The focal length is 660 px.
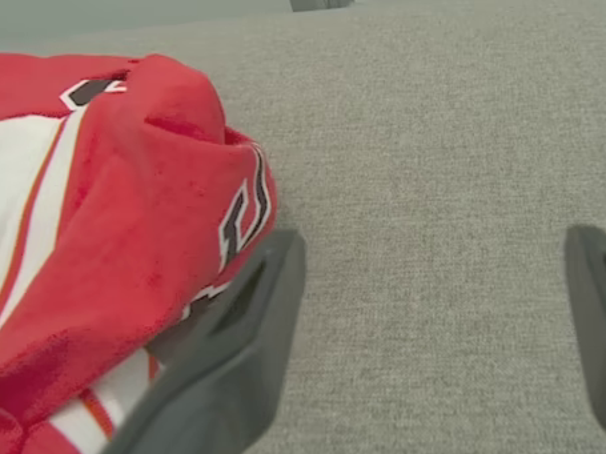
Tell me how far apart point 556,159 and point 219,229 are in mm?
132

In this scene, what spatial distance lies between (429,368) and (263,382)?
0.109m

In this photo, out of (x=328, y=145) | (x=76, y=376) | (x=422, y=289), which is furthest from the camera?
(x=328, y=145)

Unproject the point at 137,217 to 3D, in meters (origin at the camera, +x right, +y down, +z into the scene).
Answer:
(-0.043, -0.003, 0.184)

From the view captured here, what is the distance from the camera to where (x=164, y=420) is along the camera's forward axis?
7.9 centimetres

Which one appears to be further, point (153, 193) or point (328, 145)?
point (328, 145)

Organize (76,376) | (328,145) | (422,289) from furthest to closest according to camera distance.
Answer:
(328,145)
(422,289)
(76,376)

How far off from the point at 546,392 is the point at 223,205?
0.102 m

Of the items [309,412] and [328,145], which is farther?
[328,145]

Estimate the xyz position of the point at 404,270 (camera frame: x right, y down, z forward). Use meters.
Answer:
(0.034, 0.015, 0.215)

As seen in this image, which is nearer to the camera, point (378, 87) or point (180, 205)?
point (180, 205)

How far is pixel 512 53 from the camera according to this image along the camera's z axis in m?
0.305

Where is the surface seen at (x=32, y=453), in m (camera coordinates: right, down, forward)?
(-0.059, 0.050, 0.156)

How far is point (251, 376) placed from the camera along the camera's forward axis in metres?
0.087

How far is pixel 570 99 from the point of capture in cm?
26.5

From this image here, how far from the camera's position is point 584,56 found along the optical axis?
0.291m

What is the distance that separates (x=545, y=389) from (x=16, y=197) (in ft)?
0.549

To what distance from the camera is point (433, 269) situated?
0.212 m

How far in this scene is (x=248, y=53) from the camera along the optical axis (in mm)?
364

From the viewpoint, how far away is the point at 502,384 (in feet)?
0.582

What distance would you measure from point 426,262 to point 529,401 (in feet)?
0.194

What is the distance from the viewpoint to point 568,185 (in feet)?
0.737

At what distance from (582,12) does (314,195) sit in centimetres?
19.8
